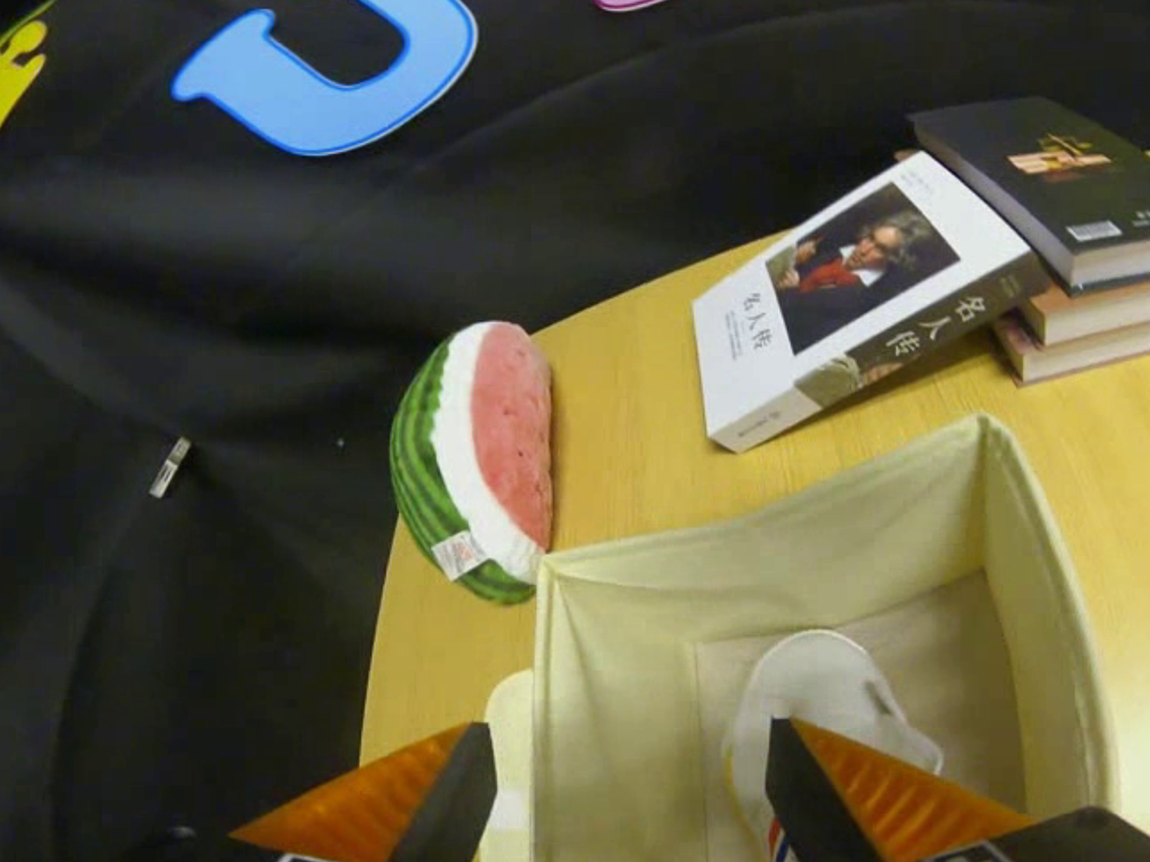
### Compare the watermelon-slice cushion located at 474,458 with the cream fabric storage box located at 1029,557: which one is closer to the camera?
The cream fabric storage box.

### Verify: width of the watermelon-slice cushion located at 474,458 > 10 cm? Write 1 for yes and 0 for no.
1

